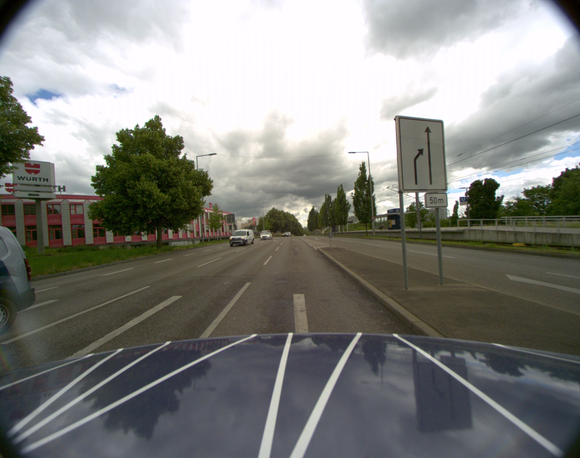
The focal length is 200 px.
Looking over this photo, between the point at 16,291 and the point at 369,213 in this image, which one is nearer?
the point at 16,291

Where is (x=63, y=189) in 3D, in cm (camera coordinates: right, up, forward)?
(-3164, 577, 2827)

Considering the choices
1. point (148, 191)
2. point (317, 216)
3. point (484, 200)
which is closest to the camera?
point (148, 191)

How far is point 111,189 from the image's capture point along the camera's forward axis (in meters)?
15.9

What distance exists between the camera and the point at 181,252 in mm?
18726

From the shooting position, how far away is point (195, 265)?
33.7 feet

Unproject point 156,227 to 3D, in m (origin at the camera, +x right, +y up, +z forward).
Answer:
(-12.86, 0.40, 19.52)

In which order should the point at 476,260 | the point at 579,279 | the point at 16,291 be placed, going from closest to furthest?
the point at 16,291, the point at 579,279, the point at 476,260

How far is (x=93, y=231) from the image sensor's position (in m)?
29.3

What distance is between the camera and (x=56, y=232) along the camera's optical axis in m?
27.5

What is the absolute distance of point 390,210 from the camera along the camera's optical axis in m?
35.4

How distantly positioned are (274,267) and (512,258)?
1023 cm

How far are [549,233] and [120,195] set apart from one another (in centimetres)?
3108

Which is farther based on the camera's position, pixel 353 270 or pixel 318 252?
pixel 318 252

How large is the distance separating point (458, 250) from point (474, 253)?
1.46 m

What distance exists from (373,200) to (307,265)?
22690 millimetres

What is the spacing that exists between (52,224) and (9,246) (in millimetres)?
36049

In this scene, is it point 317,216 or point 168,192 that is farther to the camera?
point 317,216

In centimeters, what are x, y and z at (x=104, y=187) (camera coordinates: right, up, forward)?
(-1616, 378, 1762)

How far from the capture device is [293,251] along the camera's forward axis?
1483 cm

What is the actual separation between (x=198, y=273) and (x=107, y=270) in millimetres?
6295

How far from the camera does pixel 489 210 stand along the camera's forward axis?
41.8 m

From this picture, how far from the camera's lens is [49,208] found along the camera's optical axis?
27.3 m
